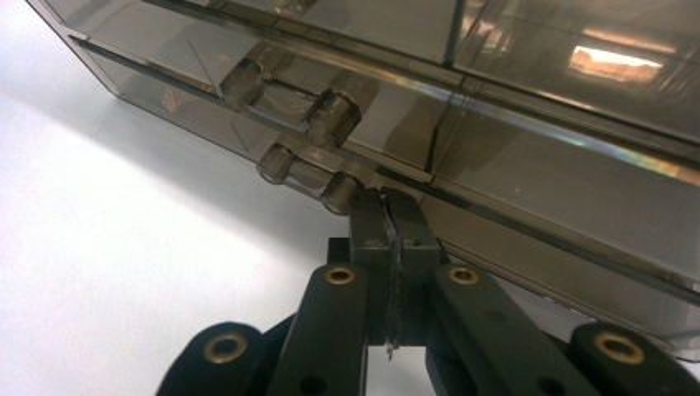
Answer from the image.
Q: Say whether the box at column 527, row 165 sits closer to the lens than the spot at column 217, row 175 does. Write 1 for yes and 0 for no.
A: 1
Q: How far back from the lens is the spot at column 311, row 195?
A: The spot at column 311, row 195 sits 5.1 in from the camera.
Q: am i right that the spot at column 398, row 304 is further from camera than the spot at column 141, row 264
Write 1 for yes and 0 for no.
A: 0
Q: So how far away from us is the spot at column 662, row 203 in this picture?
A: From where the picture was taken, the spot at column 662, row 203 is about 2.5 in away.
